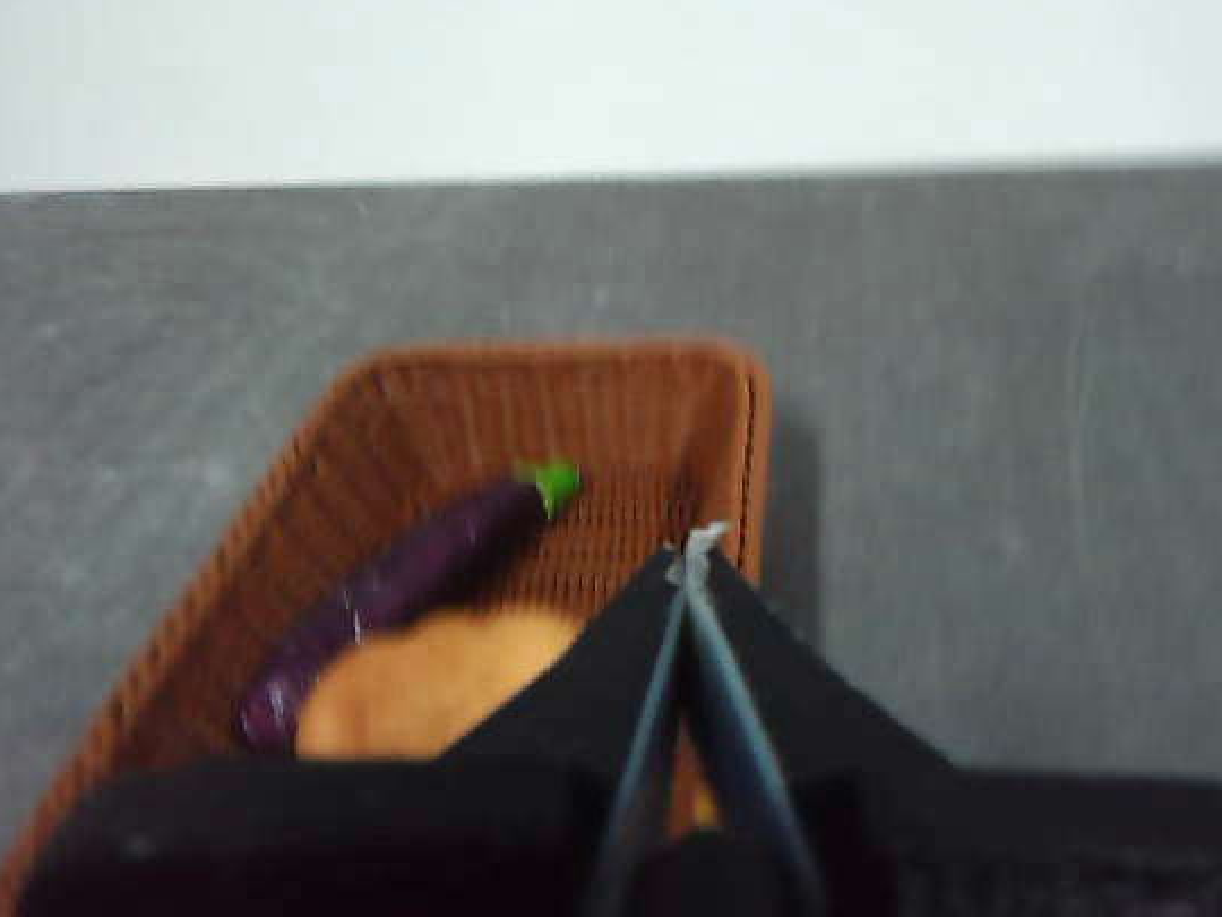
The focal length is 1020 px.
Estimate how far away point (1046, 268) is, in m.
0.618
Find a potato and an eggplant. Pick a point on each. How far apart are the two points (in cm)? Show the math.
Potato: pixel (422, 696), depth ≈ 29.9 cm
Eggplant: pixel (399, 589), depth ≈ 35.7 cm
Difference across the image ≈ 3.0 cm
Depth difference = 35.7 - 29.9 = 5.8 cm
Distance = sqrt(difference across the image^2 + depth difference^2) = sqrt(3.0^2 + 5.8^2) = 6.5 cm
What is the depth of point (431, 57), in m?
0.746
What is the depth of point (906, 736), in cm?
8.3
